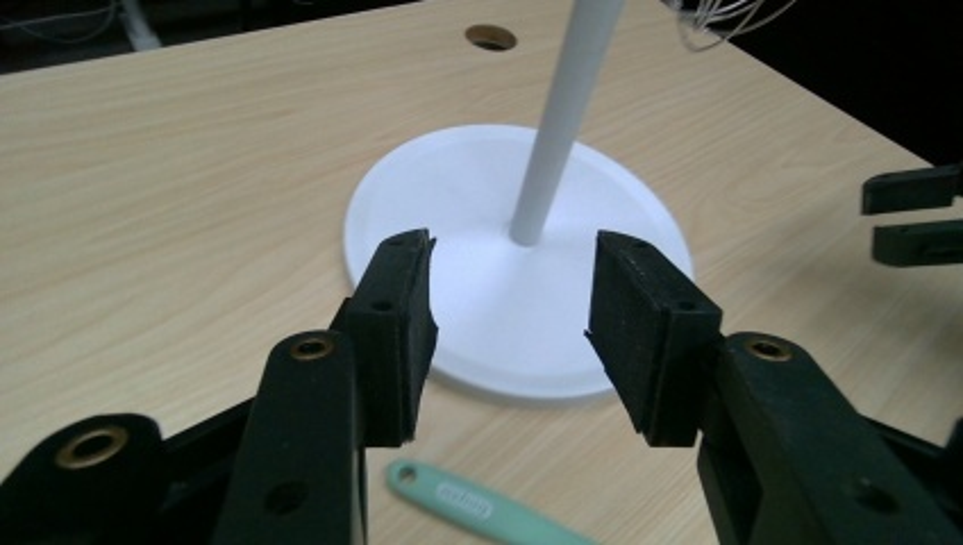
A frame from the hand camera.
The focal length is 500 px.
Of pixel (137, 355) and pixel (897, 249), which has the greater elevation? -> It's pixel (897, 249).
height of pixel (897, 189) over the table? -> Its height is 7.7 cm.
